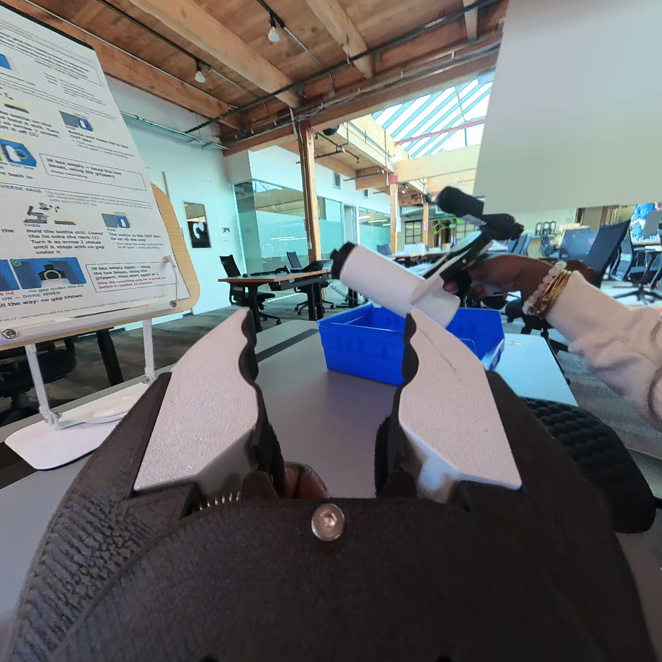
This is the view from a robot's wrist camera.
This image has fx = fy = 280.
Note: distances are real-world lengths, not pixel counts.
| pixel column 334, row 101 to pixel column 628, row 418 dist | 15.8 feet |
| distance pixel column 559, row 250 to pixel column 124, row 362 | 22.0 feet |
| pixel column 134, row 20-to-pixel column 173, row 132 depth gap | 4.5 feet |
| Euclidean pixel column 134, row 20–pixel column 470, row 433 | 16.0 feet |
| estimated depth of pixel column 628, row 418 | 4.8 feet |
